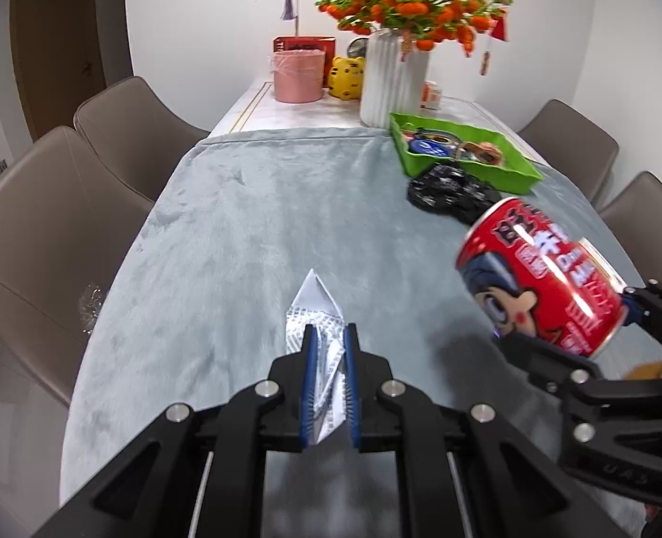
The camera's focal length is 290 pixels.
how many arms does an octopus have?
an octopus has eight arms.
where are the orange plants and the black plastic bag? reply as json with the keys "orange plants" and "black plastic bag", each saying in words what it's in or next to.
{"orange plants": "in the white vase", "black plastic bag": "next to the green tray"}
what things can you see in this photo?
there's a red can, a folded piece of white printed paper, black grippers, a green tray, a black plastic bag, a white vase of orange flowers, a pink bin, a yellow spotted figure and some chairs around a cloth-covered table.
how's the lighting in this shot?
bright and fairly even indoor light
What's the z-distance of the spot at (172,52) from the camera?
630 millimeters
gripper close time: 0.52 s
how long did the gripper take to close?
the gripper took 0.52 s to close.
